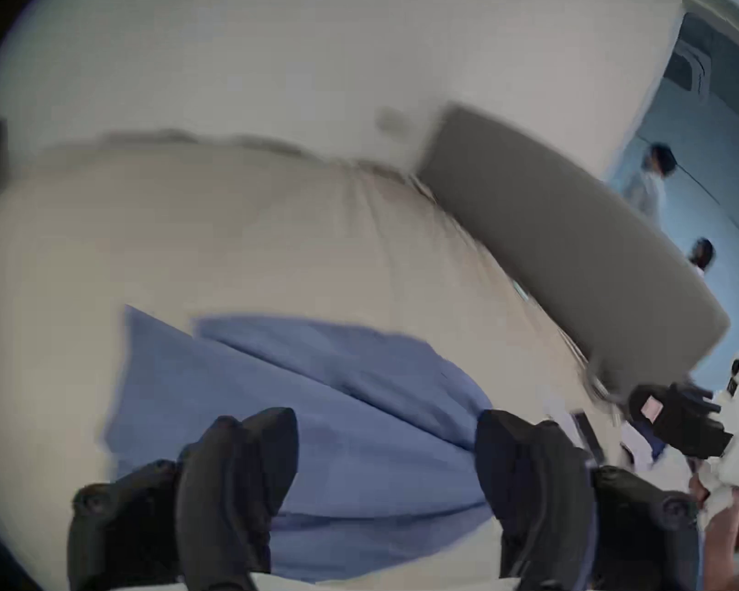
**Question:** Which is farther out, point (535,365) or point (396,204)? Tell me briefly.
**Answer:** Point (396,204), it's more distant.

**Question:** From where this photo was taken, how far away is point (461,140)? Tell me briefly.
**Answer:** The camera is 106.4 cm from point (461,140).

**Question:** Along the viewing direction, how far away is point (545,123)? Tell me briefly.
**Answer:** Somewhere near 78.1 cm.

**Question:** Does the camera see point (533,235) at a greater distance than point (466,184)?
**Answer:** no

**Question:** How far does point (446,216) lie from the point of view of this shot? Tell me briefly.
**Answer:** The depth is 113.9 cm.

